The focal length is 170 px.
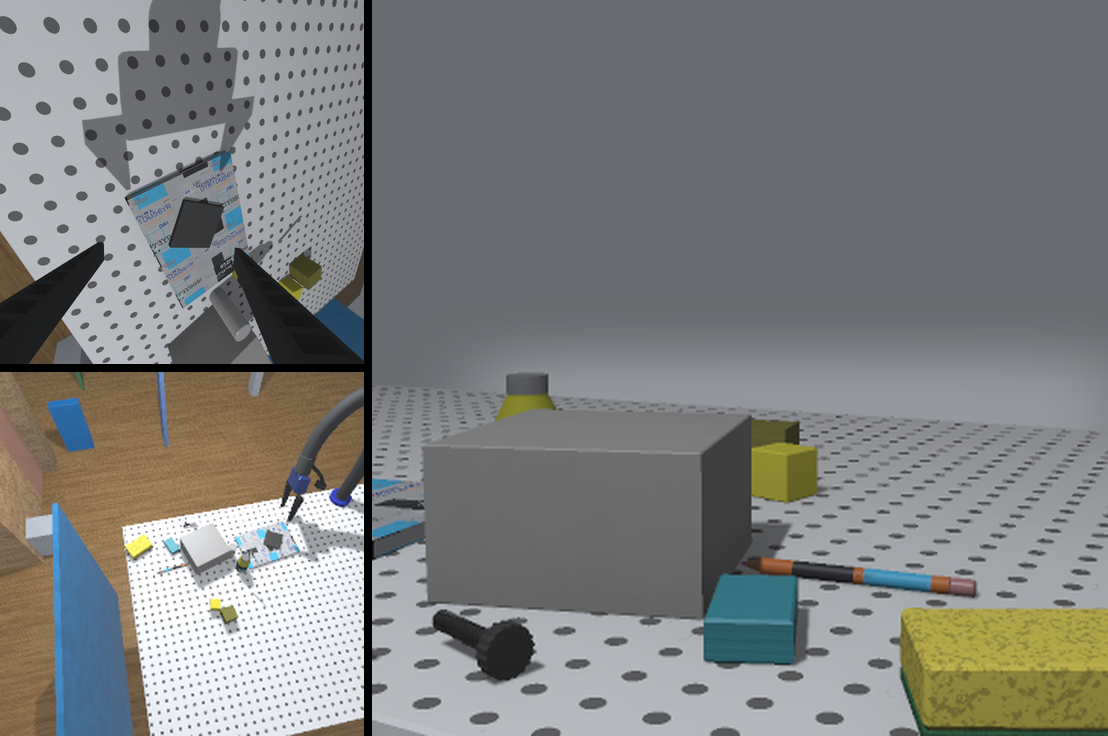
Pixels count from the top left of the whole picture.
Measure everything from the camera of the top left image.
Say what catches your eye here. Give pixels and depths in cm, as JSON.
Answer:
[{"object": "cube", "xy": [291, 286], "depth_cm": 42.1}, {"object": "cylinder", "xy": [230, 314], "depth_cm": 29.1}, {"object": "book", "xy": [163, 214], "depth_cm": 22.4}, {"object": "tile", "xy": [195, 224], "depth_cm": 24.4}, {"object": "box", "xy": [215, 344], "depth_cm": 29.4}]

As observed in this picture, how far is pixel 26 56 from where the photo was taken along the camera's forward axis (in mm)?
141

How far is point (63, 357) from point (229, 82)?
5.543 feet

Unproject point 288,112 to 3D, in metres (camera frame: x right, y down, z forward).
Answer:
(0.179, -0.116, 0.287)

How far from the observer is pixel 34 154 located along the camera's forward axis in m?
0.161

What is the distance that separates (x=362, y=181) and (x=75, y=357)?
1.700 metres

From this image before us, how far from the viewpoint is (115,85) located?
173 mm

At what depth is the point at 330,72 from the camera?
0.992 ft

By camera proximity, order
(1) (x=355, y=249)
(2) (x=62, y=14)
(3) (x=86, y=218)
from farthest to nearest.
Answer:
(1) (x=355, y=249), (3) (x=86, y=218), (2) (x=62, y=14)

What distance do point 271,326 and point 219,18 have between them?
281 mm

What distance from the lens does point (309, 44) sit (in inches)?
10.41

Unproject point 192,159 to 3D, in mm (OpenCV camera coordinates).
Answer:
(14, -31, 234)

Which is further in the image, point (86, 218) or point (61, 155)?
point (86, 218)

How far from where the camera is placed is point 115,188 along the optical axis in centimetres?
20.1

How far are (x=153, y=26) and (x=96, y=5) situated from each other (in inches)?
2.03

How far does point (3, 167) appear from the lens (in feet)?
0.507

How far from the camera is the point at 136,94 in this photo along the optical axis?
0.602 ft

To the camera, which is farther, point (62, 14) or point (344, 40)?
point (344, 40)
